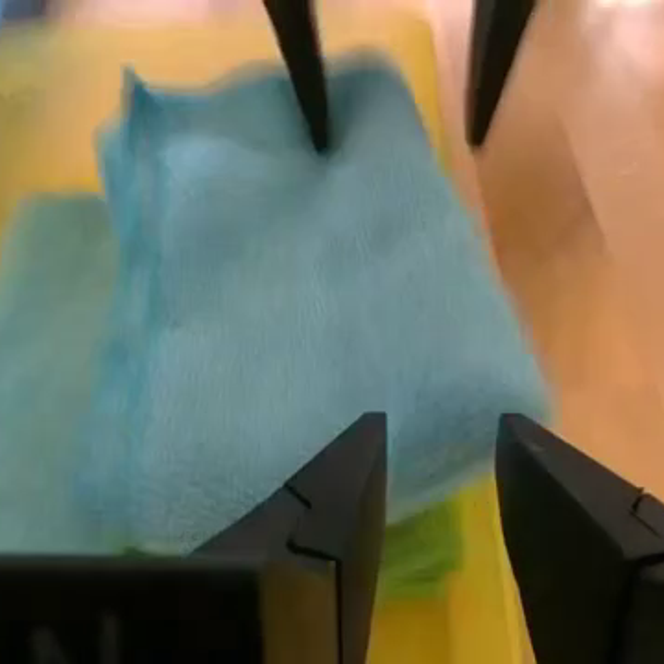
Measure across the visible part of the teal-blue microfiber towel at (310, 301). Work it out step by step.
Real size ≈ 10.2 cm
Edge pixels: (110, 317), (500, 286)
Apparent size = √((500 - 110)² + (317 - 286)²) = 391 px
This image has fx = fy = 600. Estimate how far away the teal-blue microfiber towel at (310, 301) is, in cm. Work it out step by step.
Depth = focal length × real size / apparent size = 600 × 10.2 / 391 = 15.7 cm
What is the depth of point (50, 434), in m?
0.176
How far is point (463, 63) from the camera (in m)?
0.334
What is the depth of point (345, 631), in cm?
6.4
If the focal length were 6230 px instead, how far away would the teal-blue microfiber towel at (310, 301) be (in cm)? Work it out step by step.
Depth = focal length × real size / apparent size = 6230 × 10.2 / 391 = 162.5 cm
